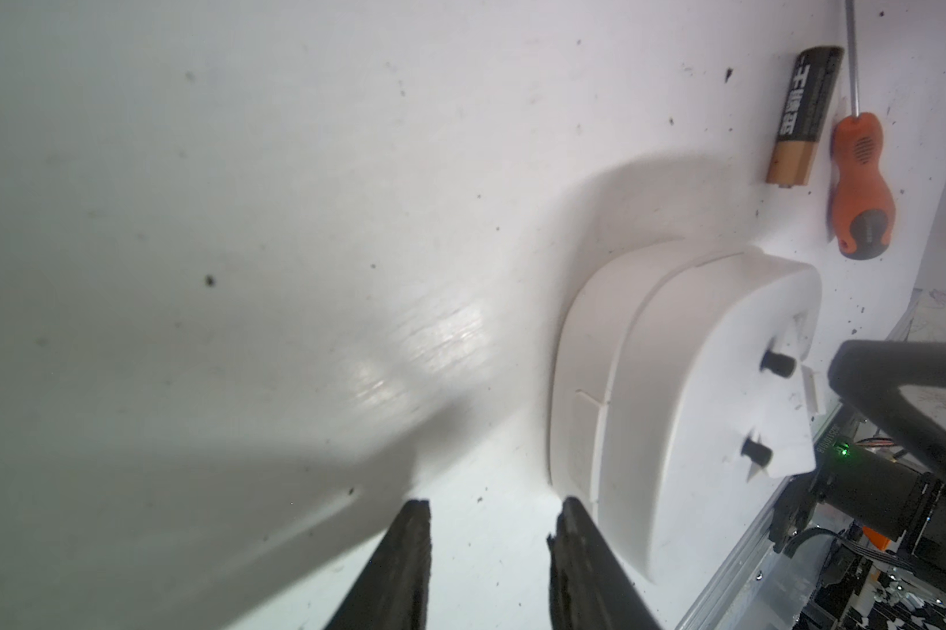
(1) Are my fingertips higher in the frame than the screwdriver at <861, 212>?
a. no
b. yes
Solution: a
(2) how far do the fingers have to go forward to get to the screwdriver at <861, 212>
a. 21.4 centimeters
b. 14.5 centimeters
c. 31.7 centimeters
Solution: b
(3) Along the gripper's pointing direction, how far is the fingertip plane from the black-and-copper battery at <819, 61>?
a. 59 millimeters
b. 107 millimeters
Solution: b
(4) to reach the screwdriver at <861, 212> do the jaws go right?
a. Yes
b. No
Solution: a
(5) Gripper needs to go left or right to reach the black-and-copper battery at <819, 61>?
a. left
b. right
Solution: b
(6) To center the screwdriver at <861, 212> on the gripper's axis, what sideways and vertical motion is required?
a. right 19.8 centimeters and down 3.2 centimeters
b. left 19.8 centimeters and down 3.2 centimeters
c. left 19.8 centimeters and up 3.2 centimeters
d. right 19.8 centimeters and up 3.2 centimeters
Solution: d
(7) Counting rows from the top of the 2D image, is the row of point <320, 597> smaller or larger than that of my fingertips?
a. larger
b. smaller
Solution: a
